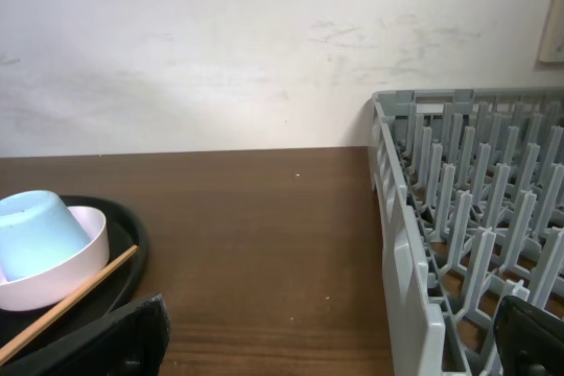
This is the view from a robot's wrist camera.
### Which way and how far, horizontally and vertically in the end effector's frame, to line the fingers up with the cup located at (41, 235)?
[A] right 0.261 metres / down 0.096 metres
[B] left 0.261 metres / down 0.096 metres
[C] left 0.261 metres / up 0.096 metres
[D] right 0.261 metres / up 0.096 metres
B

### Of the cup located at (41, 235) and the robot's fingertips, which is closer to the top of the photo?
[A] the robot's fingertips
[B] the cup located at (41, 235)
B

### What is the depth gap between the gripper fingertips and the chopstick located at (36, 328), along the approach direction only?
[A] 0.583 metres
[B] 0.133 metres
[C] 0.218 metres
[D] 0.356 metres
B

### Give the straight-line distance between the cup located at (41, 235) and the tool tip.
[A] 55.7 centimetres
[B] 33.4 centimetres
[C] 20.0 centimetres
B

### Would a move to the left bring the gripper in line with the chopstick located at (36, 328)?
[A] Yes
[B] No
A

